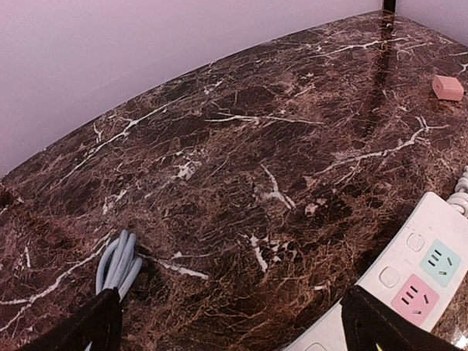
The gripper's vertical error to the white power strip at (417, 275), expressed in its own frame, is 6.2 cm down.
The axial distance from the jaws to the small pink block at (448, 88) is 26.6 cm.
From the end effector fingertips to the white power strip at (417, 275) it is 17.1 cm.
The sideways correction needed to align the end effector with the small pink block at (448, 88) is 33.7 cm to the right.
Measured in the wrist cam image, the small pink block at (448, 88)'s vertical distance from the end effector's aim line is 7.3 cm up.
